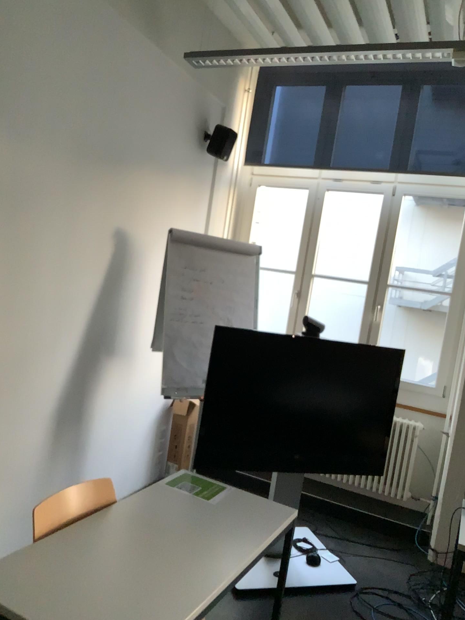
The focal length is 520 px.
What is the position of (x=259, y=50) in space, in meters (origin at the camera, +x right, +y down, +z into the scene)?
(0.16, -1.58, 3.15)

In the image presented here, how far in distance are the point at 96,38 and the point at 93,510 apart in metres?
2.34

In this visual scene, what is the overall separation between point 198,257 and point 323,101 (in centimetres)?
200

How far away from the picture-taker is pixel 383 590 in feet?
10.1

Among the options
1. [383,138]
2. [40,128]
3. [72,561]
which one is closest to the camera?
[72,561]

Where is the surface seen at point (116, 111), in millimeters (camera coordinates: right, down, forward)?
(-672, -1149, 2998)

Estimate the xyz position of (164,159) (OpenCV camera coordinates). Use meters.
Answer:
(-0.46, -1.02, 3.54)

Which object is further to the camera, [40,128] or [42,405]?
[42,405]

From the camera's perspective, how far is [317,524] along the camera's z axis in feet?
12.4

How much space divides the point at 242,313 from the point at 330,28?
6.55 ft

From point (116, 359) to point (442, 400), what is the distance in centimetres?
247

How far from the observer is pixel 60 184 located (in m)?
2.69

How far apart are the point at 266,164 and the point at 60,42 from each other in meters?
2.28

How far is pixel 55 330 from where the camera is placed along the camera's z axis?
9.33 ft

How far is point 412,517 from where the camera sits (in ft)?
12.6

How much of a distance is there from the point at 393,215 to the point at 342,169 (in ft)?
1.83

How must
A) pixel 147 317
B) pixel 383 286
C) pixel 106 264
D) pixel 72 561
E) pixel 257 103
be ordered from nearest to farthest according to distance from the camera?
pixel 72 561
pixel 106 264
pixel 147 317
pixel 383 286
pixel 257 103

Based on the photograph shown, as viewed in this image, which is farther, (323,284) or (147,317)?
(323,284)

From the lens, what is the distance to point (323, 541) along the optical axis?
11.6ft

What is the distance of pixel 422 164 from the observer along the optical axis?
12.6 ft

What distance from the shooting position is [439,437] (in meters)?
3.91

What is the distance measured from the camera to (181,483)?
2.35m

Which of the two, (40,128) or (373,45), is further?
(373,45)
